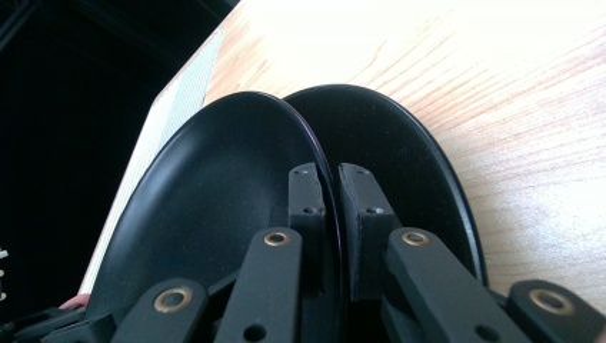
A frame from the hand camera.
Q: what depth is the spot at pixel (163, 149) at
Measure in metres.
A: 0.238 metres, roughly.
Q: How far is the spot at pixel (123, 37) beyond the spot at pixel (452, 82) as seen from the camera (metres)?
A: It's 1.091 metres farther away.
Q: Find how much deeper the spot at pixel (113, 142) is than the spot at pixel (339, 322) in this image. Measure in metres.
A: The spot at pixel (113, 142) sits 1.073 metres further back.
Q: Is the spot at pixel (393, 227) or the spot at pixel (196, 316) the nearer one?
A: The spot at pixel (196, 316), I think.
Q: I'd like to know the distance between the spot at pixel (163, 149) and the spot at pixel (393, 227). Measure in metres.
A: approx 0.209 metres
